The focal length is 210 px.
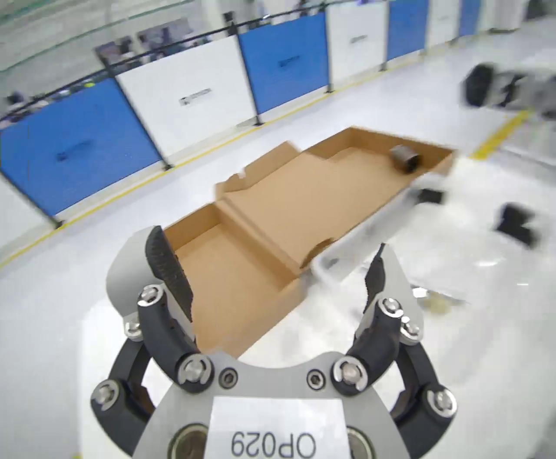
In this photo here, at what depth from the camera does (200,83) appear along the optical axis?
2421 mm

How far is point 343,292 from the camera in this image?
0.353 metres

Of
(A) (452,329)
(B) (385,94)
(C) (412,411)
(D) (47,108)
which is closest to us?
(C) (412,411)

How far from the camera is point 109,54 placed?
2.119 meters

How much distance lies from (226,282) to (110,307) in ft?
0.890

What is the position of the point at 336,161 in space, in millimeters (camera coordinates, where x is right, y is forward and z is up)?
(211, 650, 225)

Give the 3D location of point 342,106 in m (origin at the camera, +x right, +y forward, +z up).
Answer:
(1.031, 2.858, 1.778)

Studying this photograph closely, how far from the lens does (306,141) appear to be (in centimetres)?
234.4

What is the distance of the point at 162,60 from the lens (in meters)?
2.118

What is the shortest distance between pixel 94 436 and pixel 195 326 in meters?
0.209

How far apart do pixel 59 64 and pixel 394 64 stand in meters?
5.169

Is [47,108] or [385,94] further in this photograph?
[385,94]

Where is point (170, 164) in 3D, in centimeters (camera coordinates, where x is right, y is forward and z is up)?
(-131.0, 273.0, 90.5)

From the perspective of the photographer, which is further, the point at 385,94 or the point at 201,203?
the point at 385,94

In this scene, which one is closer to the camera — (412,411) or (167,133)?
(412,411)

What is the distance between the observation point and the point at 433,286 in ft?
1.074

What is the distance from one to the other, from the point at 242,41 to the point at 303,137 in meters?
1.416

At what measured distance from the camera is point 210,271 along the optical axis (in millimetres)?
450

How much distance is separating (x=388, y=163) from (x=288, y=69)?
10.351 feet

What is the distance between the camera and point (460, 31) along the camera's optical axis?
12.274ft

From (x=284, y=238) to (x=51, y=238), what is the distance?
297.0cm

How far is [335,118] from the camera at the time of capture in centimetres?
260.8

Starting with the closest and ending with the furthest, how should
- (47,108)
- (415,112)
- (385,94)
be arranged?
1. (47,108)
2. (415,112)
3. (385,94)
